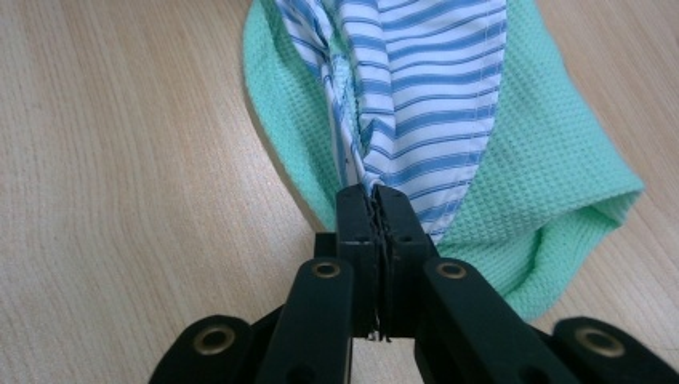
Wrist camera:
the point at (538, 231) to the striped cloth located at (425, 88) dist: 7.6 centimeters
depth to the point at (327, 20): 11.8 centimeters
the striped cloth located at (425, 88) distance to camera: 12.5 centimeters
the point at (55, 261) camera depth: 10.2 centimeters
